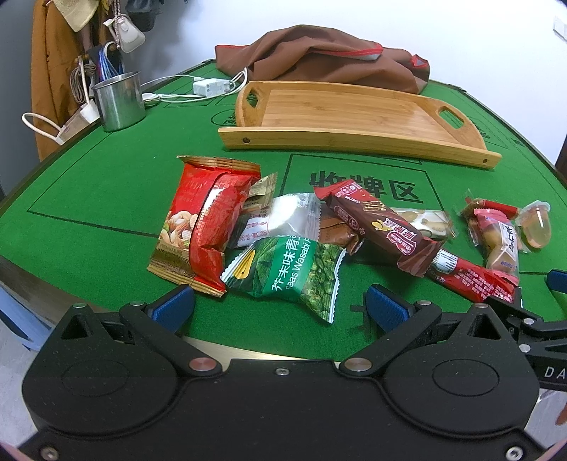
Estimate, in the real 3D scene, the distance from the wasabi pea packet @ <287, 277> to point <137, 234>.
13.5 centimeters.
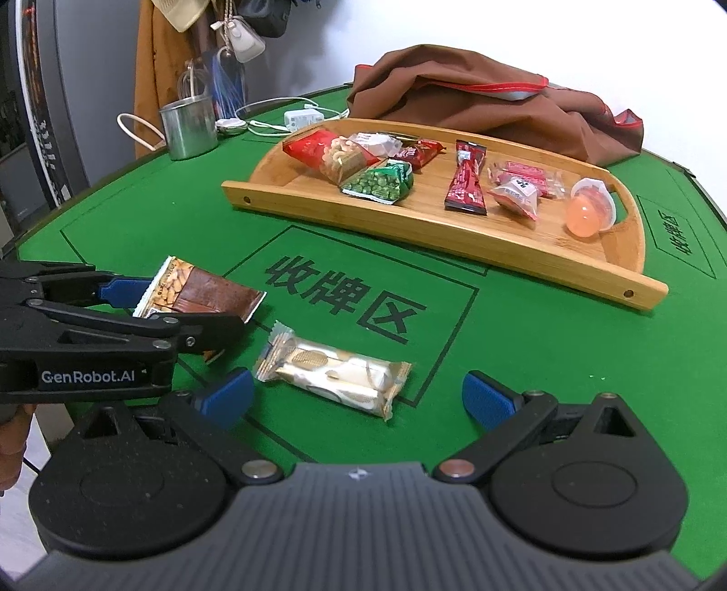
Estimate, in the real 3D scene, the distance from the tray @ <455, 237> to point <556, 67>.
74.6 centimeters.
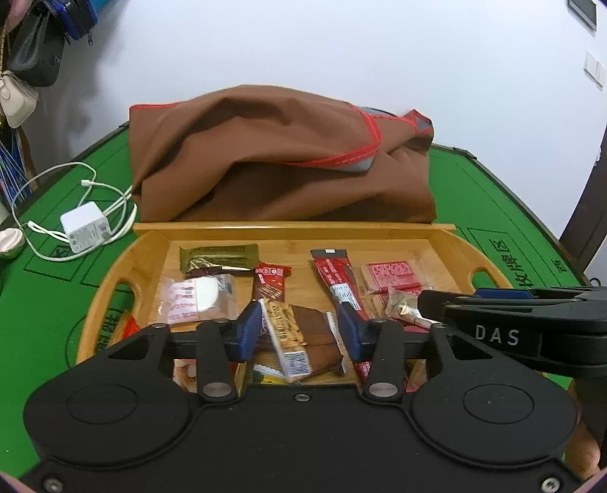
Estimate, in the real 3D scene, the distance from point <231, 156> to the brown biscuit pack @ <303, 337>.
16.1 centimeters.
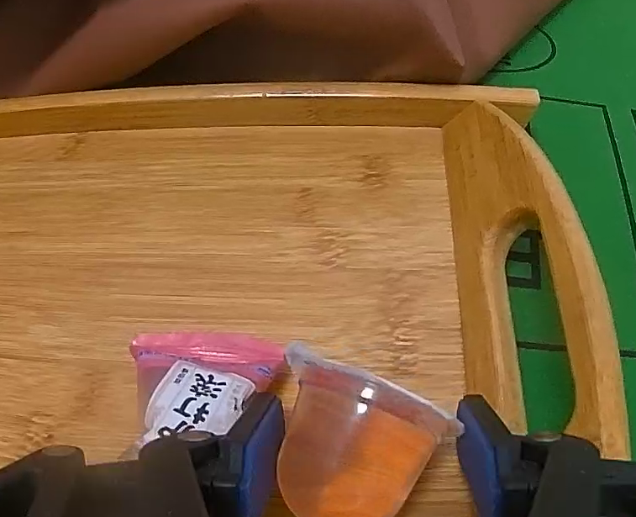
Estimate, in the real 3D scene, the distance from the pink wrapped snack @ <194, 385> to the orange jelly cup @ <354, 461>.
4.7 centimeters.
